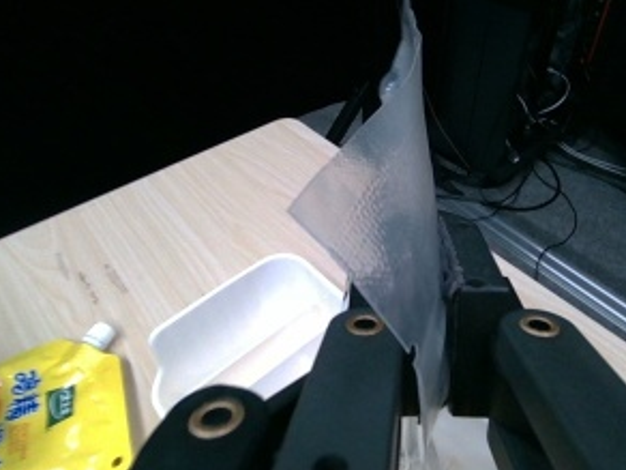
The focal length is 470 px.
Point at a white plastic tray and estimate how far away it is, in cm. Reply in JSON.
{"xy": [239, 340], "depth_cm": 38.2}
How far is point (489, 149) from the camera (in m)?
1.510
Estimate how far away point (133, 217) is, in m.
0.538
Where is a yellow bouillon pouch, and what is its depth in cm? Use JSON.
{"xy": [31, 415], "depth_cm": 35.5}
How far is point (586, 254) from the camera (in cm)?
138.2
